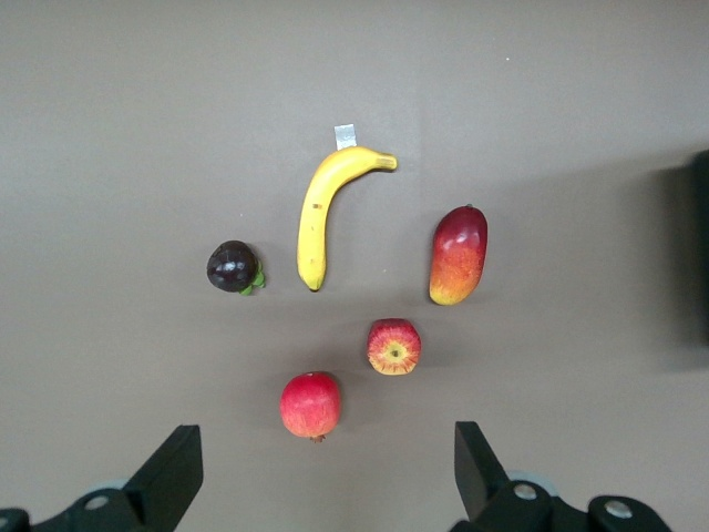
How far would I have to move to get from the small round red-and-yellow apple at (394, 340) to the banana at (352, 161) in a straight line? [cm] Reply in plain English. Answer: Measured point to point, the small round red-and-yellow apple at (394, 340) and the banana at (352, 161) are 21.6 centimetres apart.
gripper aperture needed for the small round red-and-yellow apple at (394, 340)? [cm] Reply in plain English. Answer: From the image, the width of the small round red-and-yellow apple at (394, 340) is estimated at 6.2 centimetres.
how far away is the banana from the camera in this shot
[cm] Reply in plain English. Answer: From where the picture was taken, the banana is about 50.5 centimetres away.
